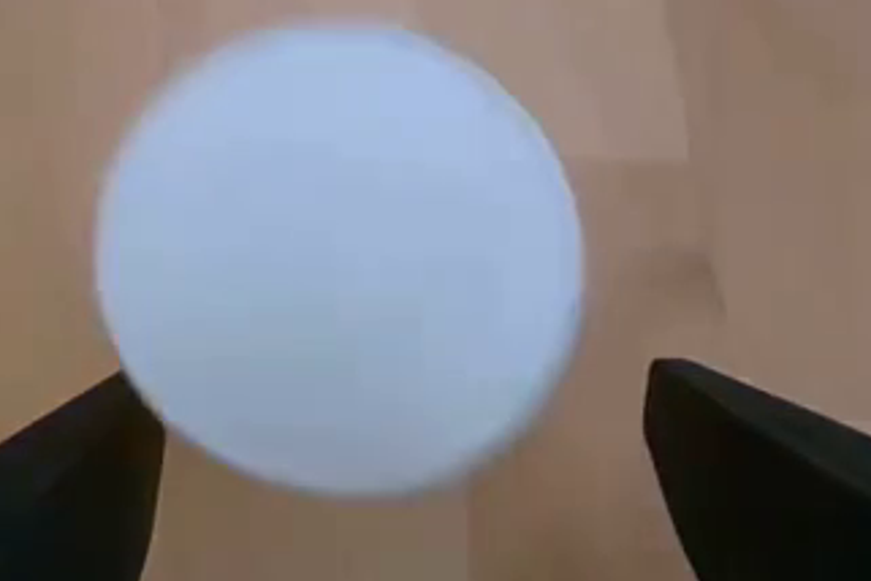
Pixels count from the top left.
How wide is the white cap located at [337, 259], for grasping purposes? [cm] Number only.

5

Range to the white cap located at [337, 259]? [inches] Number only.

3

